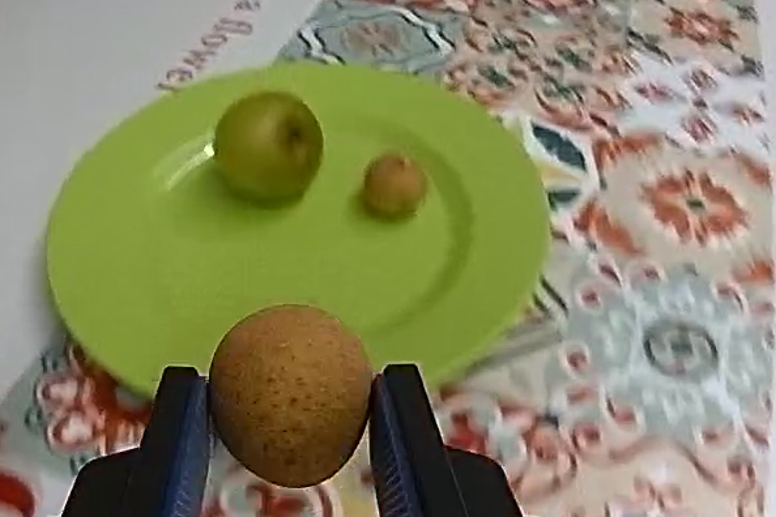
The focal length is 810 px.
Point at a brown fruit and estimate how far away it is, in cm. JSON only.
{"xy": [291, 394], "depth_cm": 10.8}
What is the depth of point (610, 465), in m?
0.259
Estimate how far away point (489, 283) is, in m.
0.310
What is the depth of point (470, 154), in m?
0.369
